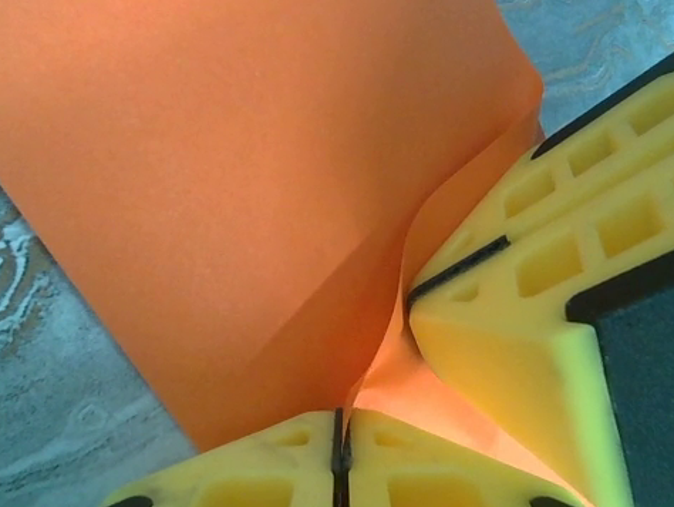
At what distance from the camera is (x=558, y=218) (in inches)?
3.28

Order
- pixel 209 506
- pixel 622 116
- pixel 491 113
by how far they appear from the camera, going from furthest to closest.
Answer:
pixel 491 113
pixel 622 116
pixel 209 506

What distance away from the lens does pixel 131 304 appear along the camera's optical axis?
0.08 m

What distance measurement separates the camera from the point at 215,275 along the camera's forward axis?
0.277 feet

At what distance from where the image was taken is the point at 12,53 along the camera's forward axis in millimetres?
69

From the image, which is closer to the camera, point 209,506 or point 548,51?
point 209,506

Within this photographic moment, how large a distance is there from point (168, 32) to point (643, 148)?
71 millimetres

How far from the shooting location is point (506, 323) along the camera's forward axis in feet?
0.24

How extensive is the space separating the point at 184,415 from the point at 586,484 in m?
0.06

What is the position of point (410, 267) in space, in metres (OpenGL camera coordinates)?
(0.013, -0.002, -0.103)

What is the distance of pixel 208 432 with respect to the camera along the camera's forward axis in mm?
85

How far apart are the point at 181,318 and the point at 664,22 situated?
145mm

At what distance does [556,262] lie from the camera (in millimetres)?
80

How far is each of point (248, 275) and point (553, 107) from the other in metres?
0.08

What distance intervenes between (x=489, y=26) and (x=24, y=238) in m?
0.09

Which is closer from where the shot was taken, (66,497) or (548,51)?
(66,497)

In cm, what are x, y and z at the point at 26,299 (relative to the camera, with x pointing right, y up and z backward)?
(-4.0, -0.6, -7.2)

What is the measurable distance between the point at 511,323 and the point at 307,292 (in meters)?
0.03

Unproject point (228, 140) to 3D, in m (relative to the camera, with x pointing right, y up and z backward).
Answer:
(-0.017, 0.017, -0.084)

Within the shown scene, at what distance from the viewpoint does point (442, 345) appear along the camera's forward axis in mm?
92

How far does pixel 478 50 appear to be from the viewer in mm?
110

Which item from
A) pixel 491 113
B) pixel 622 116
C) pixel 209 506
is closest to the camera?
pixel 209 506

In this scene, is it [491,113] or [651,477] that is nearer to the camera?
[651,477]
